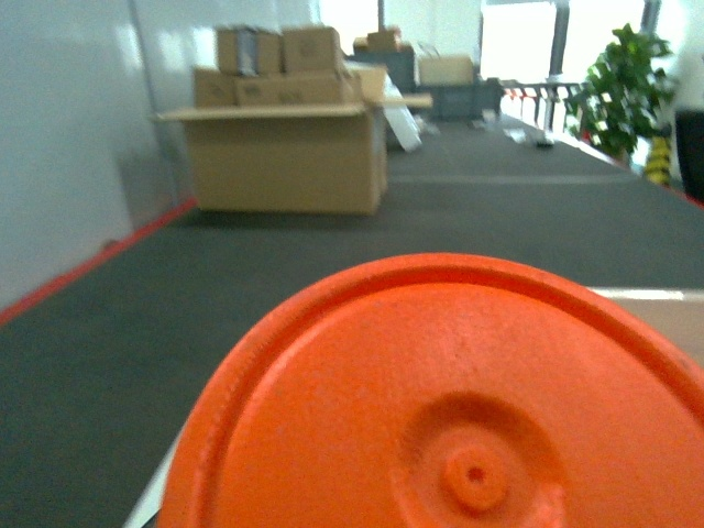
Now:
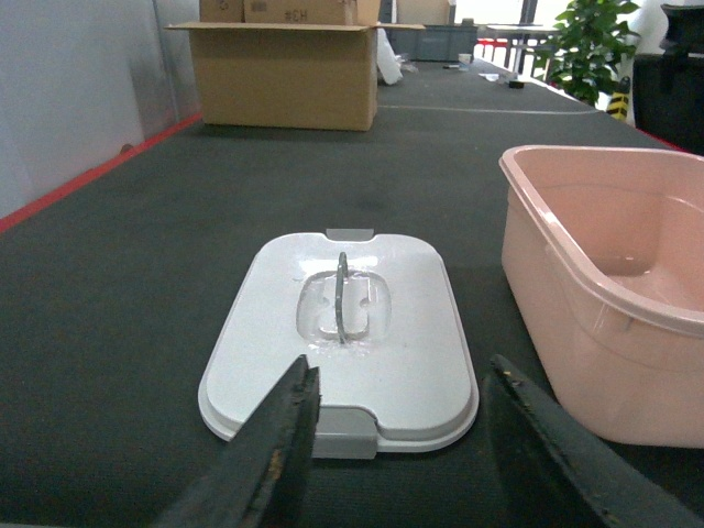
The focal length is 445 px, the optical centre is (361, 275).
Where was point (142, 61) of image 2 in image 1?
[133, 150]
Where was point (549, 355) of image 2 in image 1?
out of view
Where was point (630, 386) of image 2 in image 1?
out of view
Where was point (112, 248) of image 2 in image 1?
[26, 404]
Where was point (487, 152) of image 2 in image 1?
[508, 240]
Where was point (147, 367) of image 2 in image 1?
out of view
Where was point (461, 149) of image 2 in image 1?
[476, 236]
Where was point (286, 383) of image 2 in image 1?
on the gripper
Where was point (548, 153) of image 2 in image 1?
hidden
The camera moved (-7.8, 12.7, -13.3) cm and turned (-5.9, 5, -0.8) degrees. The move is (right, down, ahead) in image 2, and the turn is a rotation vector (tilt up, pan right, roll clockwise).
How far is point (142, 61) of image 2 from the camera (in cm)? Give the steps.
Same point in image 1: (133, 150)
Lens distortion: small
Corrected for the turn = (133, 150) rotated by (5.9, -5, 0.8) degrees = (74, 87)
Disparity in x = 74 − 142 = -68 px
Pixels from centre = 74 − 361 = -287 px
Depth = (focal length × move right − pixels from centre × move ahead) / disparity = (445 × (-7.8) − (-287) × (-13.3)) / (-68) = (-3471 − 3817.1) / (-68) = -7288.1 / (-68) = 107.2 cm
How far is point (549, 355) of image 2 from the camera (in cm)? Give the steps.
Same point in image 1: out of view, so can't triangulate
Estimated depth ≈ 37.0 cm
